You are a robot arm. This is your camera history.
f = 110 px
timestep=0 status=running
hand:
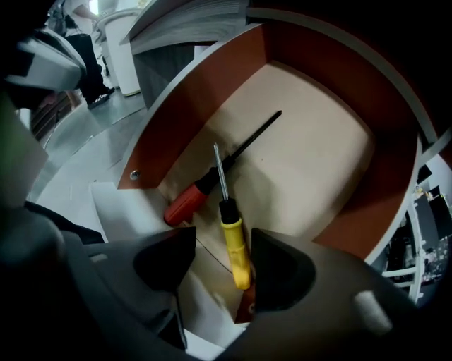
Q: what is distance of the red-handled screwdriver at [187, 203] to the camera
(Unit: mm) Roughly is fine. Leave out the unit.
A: 104
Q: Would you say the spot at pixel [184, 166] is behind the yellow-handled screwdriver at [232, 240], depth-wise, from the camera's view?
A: Yes.
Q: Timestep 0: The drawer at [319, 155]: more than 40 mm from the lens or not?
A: Yes.
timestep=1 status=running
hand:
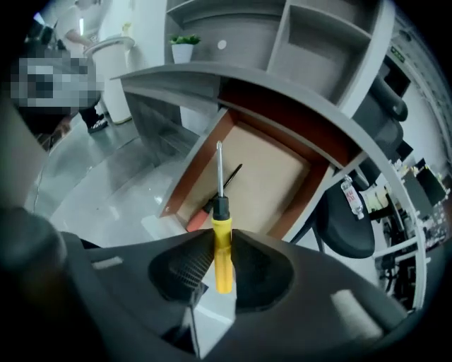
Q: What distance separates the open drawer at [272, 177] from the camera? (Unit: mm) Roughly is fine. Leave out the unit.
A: 186
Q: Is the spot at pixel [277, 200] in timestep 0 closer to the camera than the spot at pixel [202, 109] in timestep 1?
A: Yes.
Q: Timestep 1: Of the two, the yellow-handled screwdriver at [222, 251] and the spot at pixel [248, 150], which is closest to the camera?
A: yellow-handled screwdriver at [222, 251]
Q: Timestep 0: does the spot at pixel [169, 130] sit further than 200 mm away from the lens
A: No.
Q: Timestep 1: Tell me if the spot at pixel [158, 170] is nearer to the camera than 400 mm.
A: No.
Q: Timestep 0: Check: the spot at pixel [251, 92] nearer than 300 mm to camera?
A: Yes.
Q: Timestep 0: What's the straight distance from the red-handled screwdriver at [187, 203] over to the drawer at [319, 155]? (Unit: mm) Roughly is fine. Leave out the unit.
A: 144
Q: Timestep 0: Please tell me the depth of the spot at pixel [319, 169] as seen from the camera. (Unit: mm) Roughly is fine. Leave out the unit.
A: 89
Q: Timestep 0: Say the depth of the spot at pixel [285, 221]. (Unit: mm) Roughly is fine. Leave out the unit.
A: 97
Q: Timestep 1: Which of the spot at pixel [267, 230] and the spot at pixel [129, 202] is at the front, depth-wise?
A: spot at pixel [267, 230]
